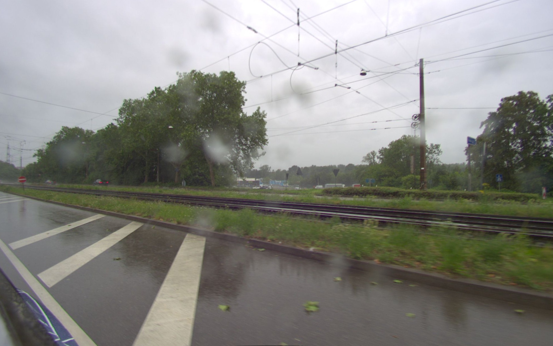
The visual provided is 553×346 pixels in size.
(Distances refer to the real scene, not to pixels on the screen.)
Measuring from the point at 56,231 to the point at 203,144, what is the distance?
122 ft

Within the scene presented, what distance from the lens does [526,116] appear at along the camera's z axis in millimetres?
30208

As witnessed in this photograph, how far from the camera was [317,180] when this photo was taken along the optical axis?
53486 mm

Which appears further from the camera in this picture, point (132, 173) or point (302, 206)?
point (132, 173)

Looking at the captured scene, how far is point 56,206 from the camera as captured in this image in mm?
16230

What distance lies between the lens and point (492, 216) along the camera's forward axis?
10110mm

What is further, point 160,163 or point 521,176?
point 160,163

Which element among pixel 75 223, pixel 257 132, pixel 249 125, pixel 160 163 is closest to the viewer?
pixel 75 223

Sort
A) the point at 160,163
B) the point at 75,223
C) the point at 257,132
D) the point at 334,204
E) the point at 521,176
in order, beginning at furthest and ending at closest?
1. the point at 160,163
2. the point at 257,132
3. the point at 521,176
4. the point at 334,204
5. the point at 75,223

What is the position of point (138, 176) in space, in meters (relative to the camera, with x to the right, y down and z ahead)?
(-28.64, 1.01, 61.52)

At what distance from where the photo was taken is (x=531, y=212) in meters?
9.73

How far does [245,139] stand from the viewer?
46.3m

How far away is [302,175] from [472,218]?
26.9 meters

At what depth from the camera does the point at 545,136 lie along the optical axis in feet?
105

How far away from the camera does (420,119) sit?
24901mm

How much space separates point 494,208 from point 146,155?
62.9 m

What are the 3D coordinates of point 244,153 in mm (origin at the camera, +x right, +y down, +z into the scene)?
(-4804, -3210, 50710)

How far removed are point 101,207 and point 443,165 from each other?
69.8 metres

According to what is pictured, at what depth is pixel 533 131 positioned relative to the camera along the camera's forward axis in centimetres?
2978

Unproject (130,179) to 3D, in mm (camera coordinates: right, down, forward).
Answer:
(-31183, 1679, 63247)

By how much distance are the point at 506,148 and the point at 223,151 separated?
1545 inches

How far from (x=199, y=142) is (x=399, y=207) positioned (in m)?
34.5

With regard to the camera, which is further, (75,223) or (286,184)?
(286,184)
